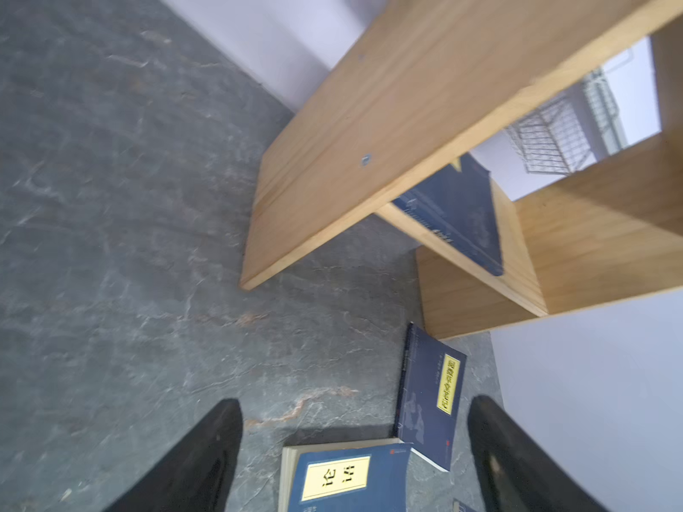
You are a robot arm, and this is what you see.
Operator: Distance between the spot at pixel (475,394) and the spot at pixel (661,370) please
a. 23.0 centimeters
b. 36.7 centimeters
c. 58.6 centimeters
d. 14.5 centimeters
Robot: b
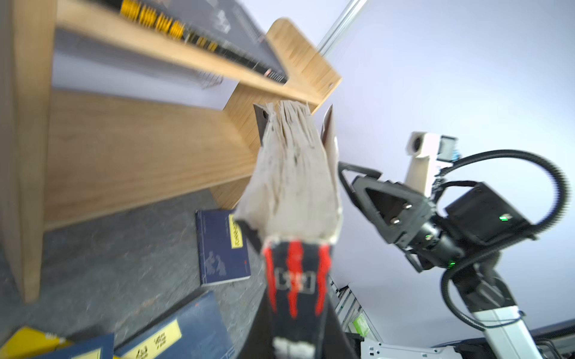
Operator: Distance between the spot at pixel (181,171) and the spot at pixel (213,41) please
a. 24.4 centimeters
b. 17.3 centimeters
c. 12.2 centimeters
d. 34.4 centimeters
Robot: a
